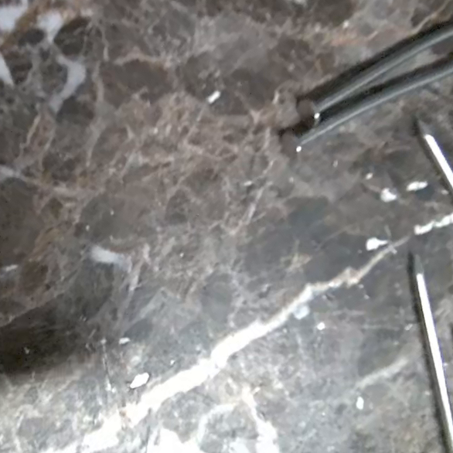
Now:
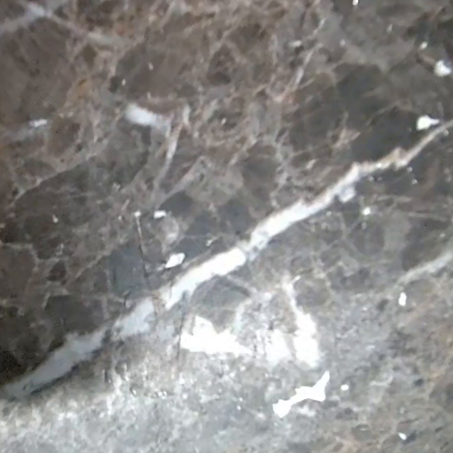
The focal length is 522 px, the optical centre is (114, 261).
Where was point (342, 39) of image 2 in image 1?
[291, 176]
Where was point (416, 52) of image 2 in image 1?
[362, 183]
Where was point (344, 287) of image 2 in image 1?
[302, 395]
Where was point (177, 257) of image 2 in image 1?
[142, 377]
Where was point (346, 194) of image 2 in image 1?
[301, 312]
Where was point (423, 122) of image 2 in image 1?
[372, 243]
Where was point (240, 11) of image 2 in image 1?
[193, 159]
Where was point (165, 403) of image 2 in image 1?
out of view
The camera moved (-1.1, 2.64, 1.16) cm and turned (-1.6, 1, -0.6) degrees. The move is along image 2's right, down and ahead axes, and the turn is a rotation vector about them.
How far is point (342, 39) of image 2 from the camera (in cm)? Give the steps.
In image 1: (291, 176)
Lens distortion: small, but non-square pixels can throw off triangulation
Depth by eye ≈ 12.8 cm
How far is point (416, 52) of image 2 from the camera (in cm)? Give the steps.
In image 1: (362, 183)
Lens distortion: small, but non-square pixels can throw off triangulation
Depth by eye ≈ 13.3 cm
